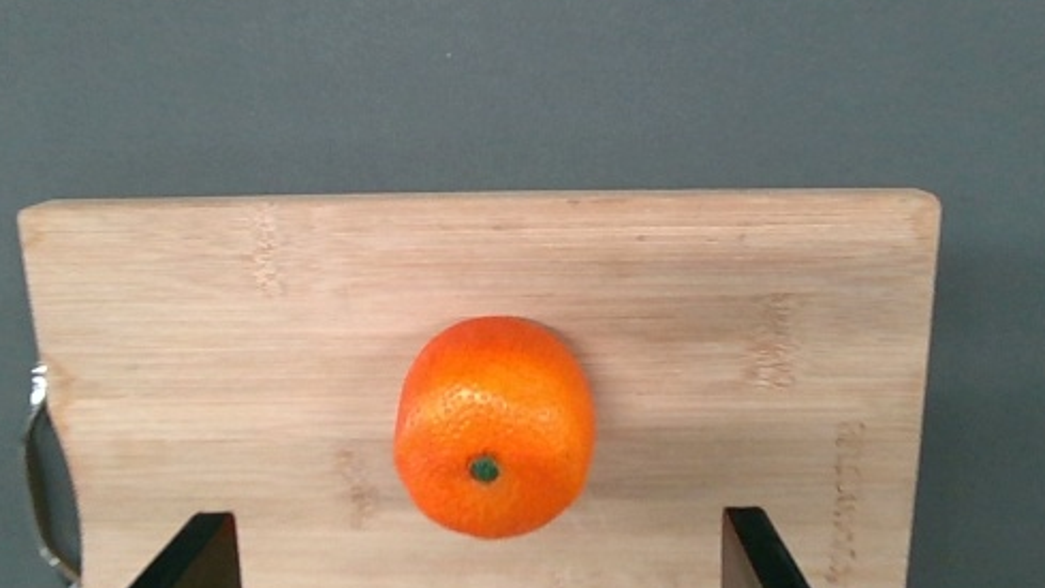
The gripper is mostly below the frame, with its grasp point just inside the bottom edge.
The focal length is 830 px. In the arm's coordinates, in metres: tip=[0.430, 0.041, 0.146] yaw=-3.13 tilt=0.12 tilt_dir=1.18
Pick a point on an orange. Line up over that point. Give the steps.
Orange: at (494, 443)
Spot straight below the gripper: (515, 401)
Offset right in the image ≈ -0.006 m
Offset up in the image ≈ -0.013 m
Image right, in the arm's axes = (cos(yaw), sin(yaw)) = (cos(-3.13), sin(-3.13)) = (-1.000, -0.012)
Image up, in the arm's axes = (-sin(yaw), cos(yaw)) = (0.012, -1.000)
Move = offset right × image right + offset up × image up = -0.006 × (-1.000, -0.012) + (-0.013) × (0.012, -1.000) = (0.006, 0.013) m
New position = tip + move = (0.430, 0.041) + (0.006, 0.013) = (0.436, 0.054) m
Distance to move = √(0.006² + 0.013²) = 0.014 m
Lined up before moving (within 0.02 m)? 0.014 < 0.02, so yes
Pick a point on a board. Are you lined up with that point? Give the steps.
Board: at (227, 343)
Spot straight below the gripper: (515, 401)
Offset right in the image ≈ -0.110 m
Offset up in the image ≈ 0.002 m
Image right, in the arm's axes = (cos(yaw), sin(yaw)) = (cos(-3.13), sin(-3.13)) = (-1.000, -0.012)
Image up, in the arm's axes = (-sin(yaw), cos(yaw)) = (0.012, -1.000)
Move = offset right × image right + offset up × image up = -0.110 × (-1.000, -0.012) + 0.002 × (0.012, -1.000) = (0.110, -0.001) m
New position = tip + move = (0.430, 0.041) + (0.110, -0.001) = (0.540, 0.040) m
Distance to move = √(0.110² + (-0.001)²) = 0.110 m
Lined up (within 0.02 m)? 0.110 ≥ 0.02, so no
